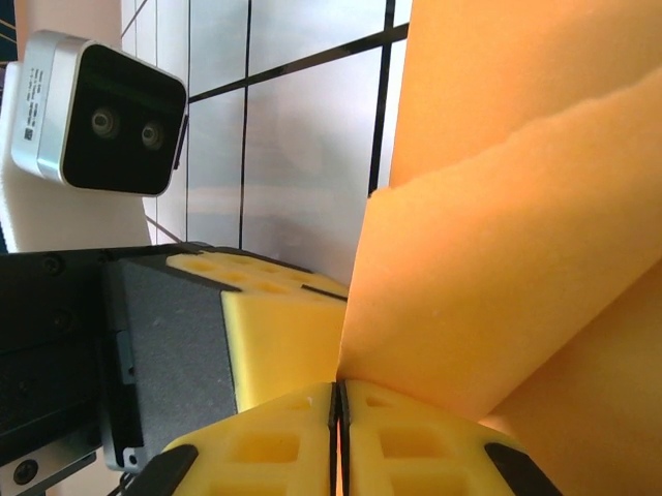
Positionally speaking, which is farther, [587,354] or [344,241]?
[344,241]

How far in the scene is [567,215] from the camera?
0.07 meters

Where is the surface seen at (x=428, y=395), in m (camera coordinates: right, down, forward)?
(0.021, 0.030, 0.086)

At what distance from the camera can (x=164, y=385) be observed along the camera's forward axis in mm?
107

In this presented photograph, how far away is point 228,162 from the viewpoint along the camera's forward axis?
0.713ft

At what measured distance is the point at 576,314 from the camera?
73 mm

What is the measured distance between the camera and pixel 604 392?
0.07 m

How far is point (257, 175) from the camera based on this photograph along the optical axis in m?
0.19

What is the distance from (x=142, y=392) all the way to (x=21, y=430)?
30mm

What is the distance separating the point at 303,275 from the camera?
138 mm

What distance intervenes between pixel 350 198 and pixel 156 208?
295 mm

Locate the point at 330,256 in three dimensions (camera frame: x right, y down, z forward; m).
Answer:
(0.000, 0.002, 0.142)

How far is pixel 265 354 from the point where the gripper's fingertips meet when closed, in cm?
2.1

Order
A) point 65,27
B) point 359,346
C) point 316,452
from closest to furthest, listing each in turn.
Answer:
1. point 316,452
2. point 359,346
3. point 65,27

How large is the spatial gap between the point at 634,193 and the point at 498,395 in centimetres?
4.7

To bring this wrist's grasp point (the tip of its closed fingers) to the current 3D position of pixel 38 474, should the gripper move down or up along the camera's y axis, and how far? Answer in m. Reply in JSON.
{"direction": "down", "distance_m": 0.025}

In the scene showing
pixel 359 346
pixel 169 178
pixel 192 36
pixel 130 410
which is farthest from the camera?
pixel 192 36

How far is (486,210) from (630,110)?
27 millimetres

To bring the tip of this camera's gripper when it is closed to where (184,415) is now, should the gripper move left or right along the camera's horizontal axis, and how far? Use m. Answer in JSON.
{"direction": "left", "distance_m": 0.040}

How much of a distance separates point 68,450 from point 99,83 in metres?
0.10

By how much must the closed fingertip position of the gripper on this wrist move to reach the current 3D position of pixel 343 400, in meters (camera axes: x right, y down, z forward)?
(0.001, -0.005, -0.012)

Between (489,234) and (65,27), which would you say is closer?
(489,234)

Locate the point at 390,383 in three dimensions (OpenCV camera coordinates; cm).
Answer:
(1.3, 2.8, 8.8)

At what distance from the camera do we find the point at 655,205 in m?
0.06

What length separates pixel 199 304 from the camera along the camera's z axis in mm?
100
